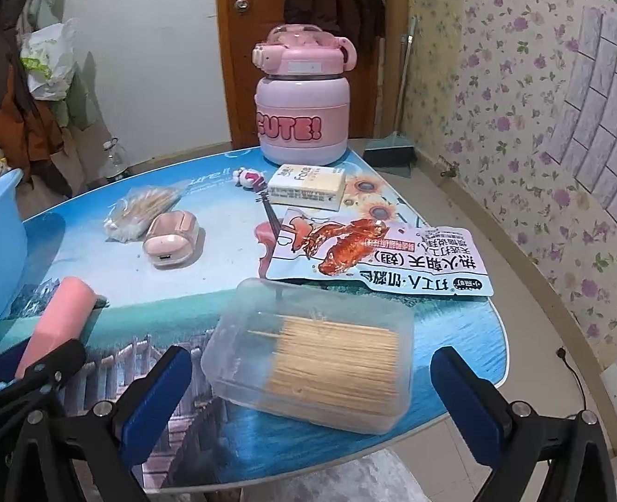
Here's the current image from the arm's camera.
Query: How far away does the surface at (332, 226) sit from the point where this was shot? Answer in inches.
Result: 8.7 inches.
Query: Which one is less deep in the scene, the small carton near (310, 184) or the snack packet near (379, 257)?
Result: The snack packet.
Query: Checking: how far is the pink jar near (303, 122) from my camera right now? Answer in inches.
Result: 10.2 inches.
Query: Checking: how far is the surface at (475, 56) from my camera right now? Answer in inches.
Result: 31.2 inches.
